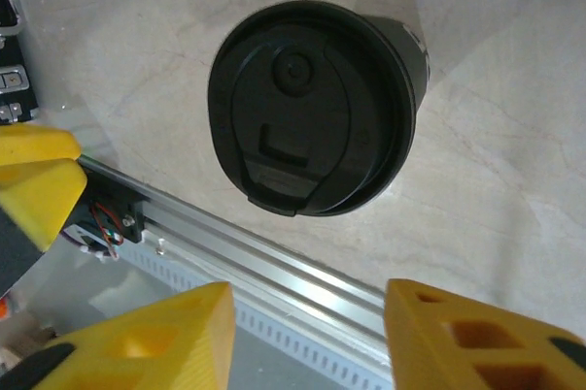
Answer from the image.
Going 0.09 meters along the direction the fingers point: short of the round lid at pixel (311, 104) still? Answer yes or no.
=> No
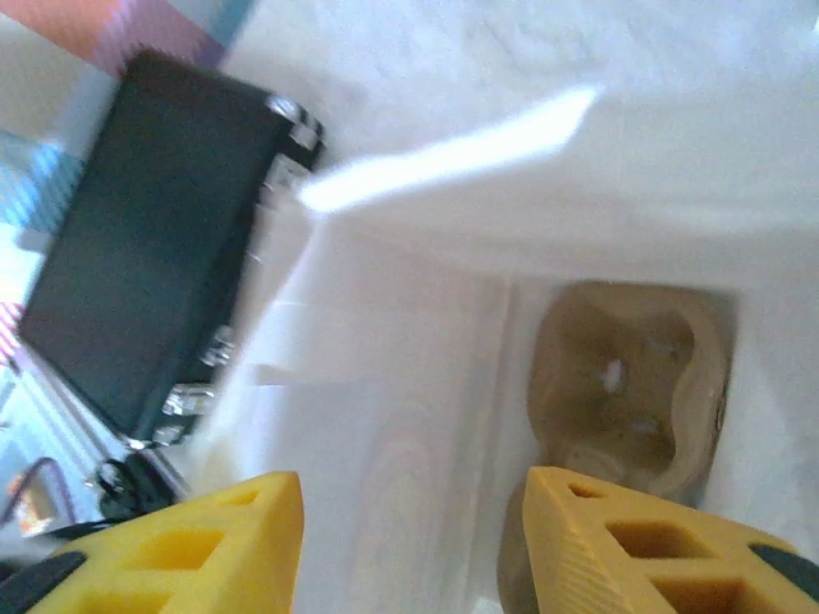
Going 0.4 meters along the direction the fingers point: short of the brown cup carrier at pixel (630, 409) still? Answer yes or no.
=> No
